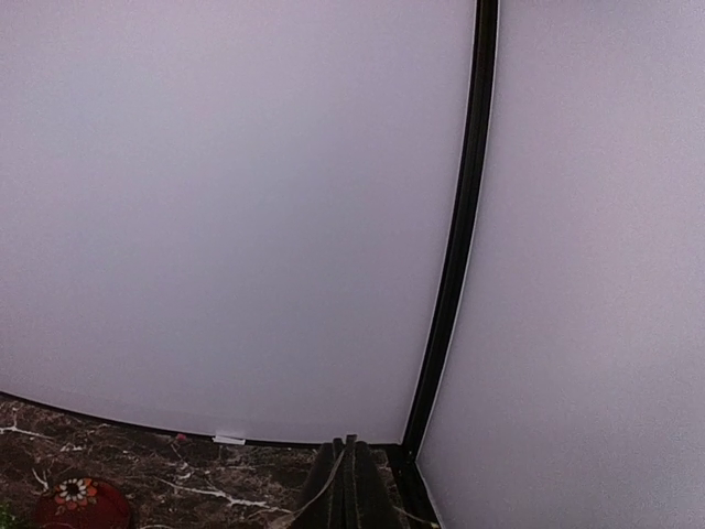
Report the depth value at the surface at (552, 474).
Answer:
About 32.9 centimetres from the camera.
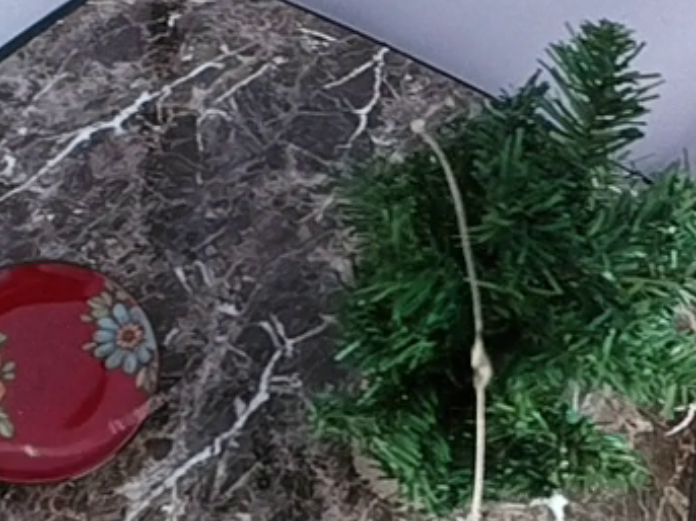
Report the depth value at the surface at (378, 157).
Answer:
About 62.4 centimetres from the camera.
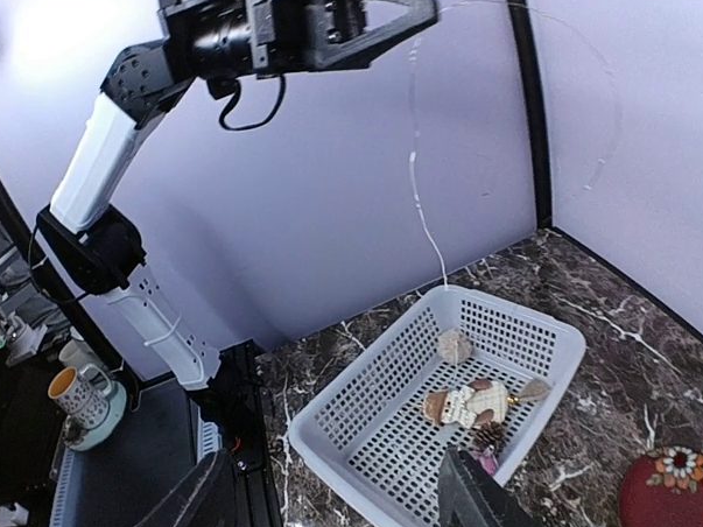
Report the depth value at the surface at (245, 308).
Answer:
About 78.1 centimetres from the camera.
